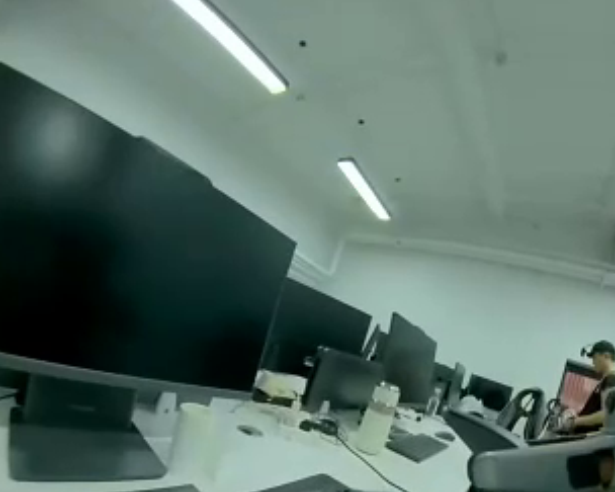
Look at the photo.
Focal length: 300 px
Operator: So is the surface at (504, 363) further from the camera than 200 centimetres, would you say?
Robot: Yes.
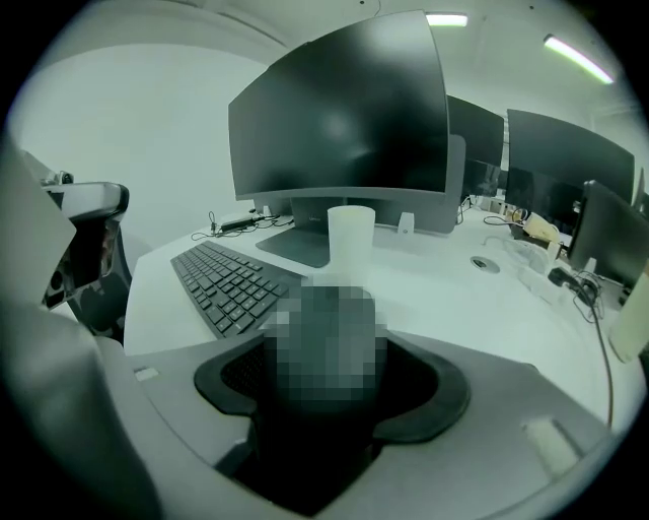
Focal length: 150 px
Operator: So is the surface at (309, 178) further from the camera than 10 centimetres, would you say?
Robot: Yes.
